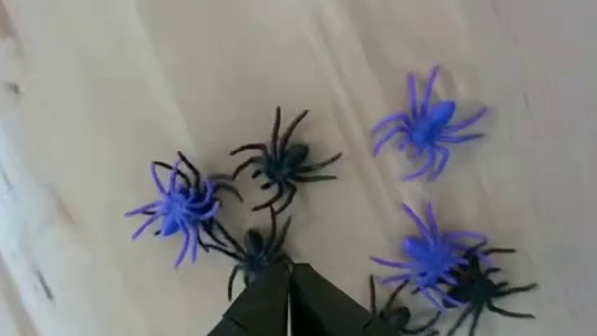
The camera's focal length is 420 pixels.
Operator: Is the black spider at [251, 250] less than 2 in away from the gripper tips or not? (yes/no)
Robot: yes
